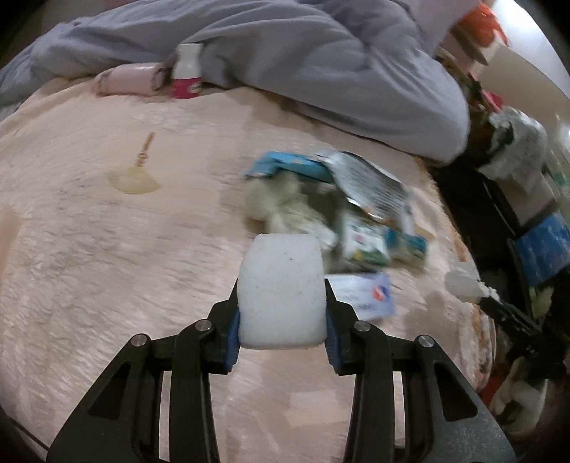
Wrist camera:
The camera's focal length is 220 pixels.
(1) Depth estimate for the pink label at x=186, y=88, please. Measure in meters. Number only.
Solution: 0.277
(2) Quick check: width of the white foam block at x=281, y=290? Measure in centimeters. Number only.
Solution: 3.9
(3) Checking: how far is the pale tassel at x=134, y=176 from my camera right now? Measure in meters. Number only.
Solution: 0.205
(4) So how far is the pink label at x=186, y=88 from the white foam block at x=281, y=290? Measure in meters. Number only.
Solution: 0.354
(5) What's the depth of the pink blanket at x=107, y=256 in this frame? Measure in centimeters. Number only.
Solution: 15.2
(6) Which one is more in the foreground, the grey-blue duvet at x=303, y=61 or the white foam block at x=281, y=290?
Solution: white foam block
